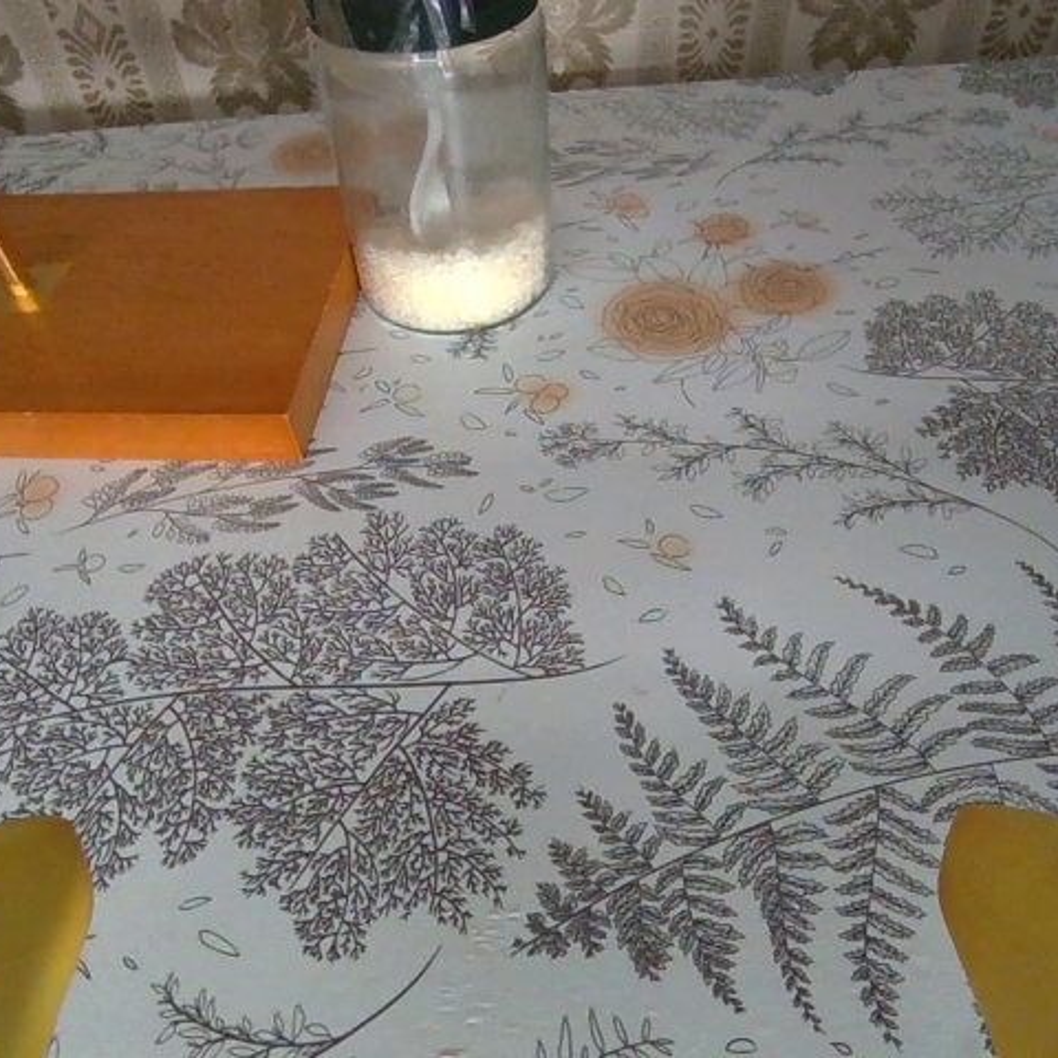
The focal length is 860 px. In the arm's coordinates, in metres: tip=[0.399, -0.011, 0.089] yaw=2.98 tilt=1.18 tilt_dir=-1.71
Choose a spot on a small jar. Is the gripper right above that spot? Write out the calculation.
Small jar: at (441, 175)
Going straight down, the gripper lands at: (541, 1024)
Gap right in the image ≈ -0.017 m
Gap up in the image ≈ 0.200 m
Image right, in the arm's axes = (cos(yaw), sin(yaw)) = (cos(2.98), sin(2.98)) = (-0.987, 0.161)
Image up, in the arm's axes = (-sin(yaw), cos(yaw)) = (-0.161, -0.987)
Move = gap right * image right + gap up * image up = -0.017 * (-0.987, 0.161) + 0.200 * (-0.161, -0.987) = (-0.015, -0.200) m
Goal = tip + move = (0.399, -0.011) + (-0.015, -0.200) = (0.384, -0.211) m
Length of the move = sqrt((-0.015)^2 + (-0.200)^2) = 0.201 m
Lined up (within 0.02 m)? 0.201 >= 0.02, so no
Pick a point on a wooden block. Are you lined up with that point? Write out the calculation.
Wooden block: at (60, 318)
Going straight down, the gripper lands at: (541, 1024)
Gap right in the image ≈ -0.141 m
Gap up in the image ≈ 0.195 m
Image right, in the arm's axes = (cos(yaw), sin(yaw)) = (cos(2.98), sin(2.98)) = (-0.987, 0.161)
Image up, in the arm's axes = (-sin(yaw), cos(yaw)) = (-0.161, -0.987)
Move = gap right * image right + gap up * image up = -0.141 * (-0.987, 0.161) + 0.195 * (-0.161, -0.987) = (0.108, -0.215) m
Goal = tip + move = (0.399, -0.011) + (0.108, -0.215) = (0.507, -0.226) m
Length of the move = sqrt(0.108^2 + (-0.215)^2) = 0.241 m
Lined up (within 0.02 m)? 0.241 >= 0.02, so no
